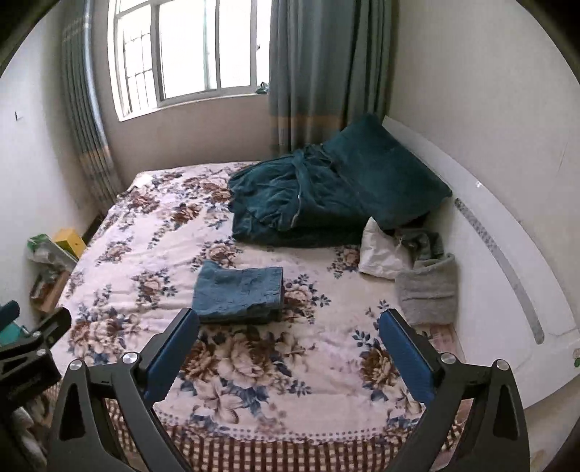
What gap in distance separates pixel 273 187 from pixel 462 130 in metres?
1.008

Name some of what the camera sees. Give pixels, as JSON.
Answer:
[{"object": "white headboard", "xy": [507, 254]}]

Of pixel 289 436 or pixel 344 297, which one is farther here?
pixel 344 297

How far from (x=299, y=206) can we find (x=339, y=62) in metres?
1.245

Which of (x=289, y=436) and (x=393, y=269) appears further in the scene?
(x=393, y=269)

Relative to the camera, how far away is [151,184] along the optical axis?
55.32 inches

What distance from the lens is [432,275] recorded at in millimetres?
770

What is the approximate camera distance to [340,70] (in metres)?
1.229

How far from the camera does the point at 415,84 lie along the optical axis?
972 millimetres

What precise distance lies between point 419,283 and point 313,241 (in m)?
0.496

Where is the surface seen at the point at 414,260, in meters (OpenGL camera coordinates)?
(0.586, -0.067, -0.920)

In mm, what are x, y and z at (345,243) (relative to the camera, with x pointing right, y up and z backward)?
(264, 11, -1019)

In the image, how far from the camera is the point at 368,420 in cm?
49.3

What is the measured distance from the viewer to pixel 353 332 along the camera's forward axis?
28.43 inches

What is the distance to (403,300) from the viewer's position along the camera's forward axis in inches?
30.91

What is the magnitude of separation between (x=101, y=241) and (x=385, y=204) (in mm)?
1560

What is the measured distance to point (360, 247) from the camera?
102.0cm

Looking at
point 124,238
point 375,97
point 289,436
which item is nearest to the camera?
point 289,436
